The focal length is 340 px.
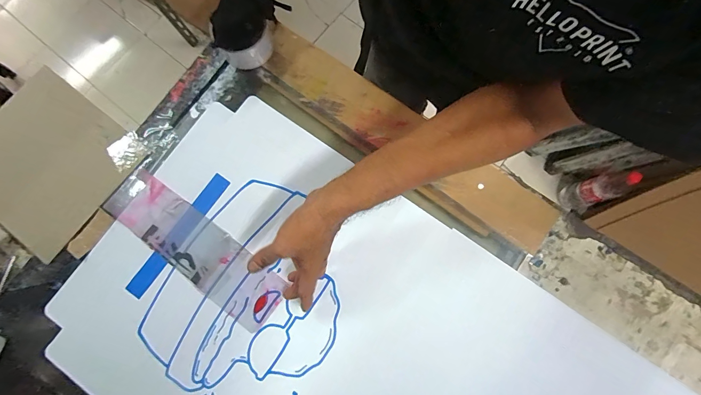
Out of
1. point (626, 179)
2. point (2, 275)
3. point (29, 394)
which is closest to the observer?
point (29, 394)

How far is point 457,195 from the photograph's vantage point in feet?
1.595

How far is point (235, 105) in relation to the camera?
1.721 ft

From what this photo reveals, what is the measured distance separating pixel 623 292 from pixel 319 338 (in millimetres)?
415

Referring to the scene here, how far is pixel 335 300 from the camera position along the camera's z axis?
46.6cm

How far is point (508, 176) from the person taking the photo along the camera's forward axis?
0.501m

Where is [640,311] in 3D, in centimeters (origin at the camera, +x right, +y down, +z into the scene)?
(38.8, 15.3, 45.6)

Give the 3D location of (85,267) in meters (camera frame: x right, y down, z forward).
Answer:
(-0.375, 0.098, 0.482)

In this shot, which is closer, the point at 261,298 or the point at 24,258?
the point at 261,298

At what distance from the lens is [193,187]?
49.7 centimetres

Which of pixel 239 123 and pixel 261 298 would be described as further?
pixel 239 123

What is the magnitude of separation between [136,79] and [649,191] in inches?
74.89

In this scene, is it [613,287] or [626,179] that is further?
[626,179]

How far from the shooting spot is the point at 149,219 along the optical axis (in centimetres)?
48.8

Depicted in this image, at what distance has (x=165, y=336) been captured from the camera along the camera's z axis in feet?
1.508

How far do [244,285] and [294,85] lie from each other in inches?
12.06

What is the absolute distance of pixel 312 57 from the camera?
536 mm

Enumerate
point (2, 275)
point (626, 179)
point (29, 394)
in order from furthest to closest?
point (626, 179)
point (2, 275)
point (29, 394)

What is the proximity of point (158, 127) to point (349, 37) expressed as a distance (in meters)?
1.100

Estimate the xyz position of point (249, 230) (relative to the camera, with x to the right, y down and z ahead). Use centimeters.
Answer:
(-14.4, 4.8, 48.6)

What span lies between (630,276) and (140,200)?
2.281ft

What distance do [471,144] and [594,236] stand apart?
0.287 metres

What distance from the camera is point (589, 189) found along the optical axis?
3.589 ft
